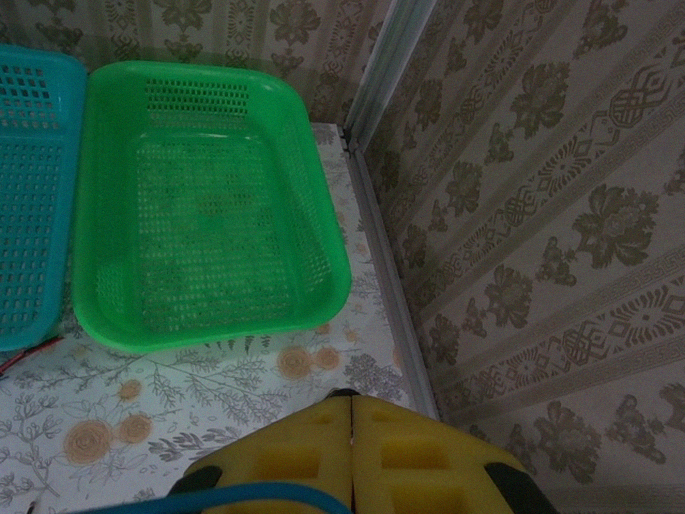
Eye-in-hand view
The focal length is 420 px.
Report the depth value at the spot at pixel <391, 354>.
Around 53.4 cm.
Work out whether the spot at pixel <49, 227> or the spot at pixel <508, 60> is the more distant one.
The spot at pixel <49, 227>.
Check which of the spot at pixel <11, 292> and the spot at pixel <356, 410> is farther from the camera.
The spot at pixel <11, 292>.
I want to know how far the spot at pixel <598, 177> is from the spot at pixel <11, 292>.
Around 57.4 cm.
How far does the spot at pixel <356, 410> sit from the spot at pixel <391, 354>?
Around 46.6 cm.
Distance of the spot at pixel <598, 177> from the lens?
Around 33.2 cm.
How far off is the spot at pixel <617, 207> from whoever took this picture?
Around 31.8 cm.
